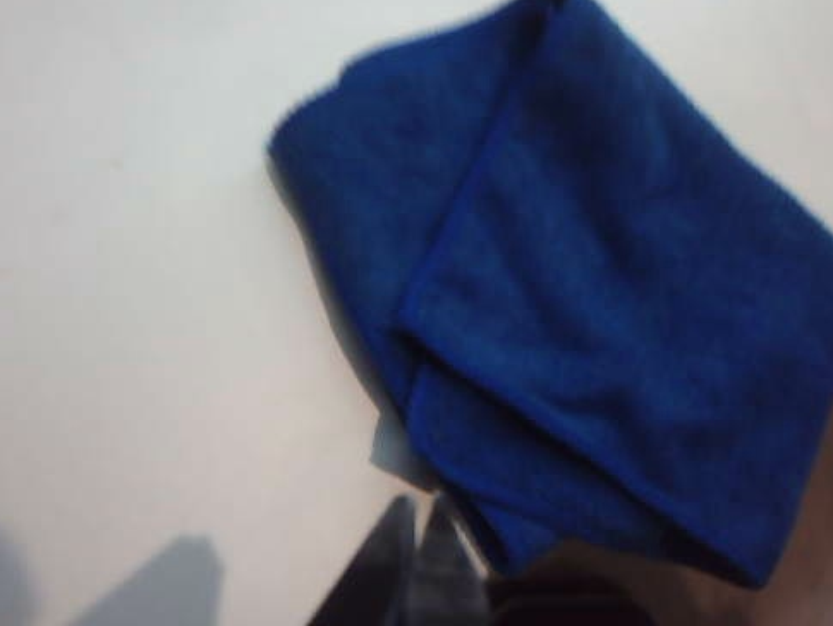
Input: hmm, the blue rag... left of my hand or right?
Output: right
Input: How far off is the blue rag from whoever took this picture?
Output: 23.9 cm
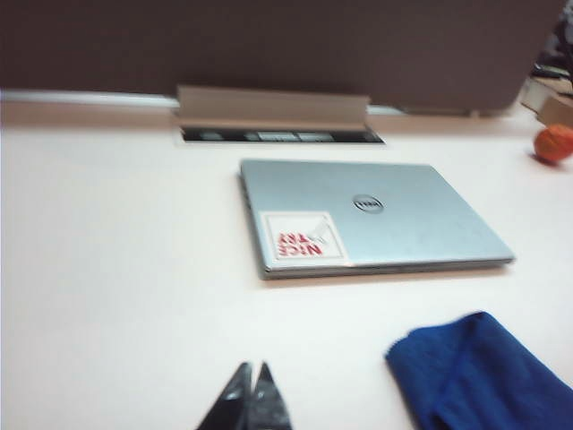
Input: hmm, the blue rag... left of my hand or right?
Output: right
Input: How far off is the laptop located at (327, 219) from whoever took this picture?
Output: 51.4 cm
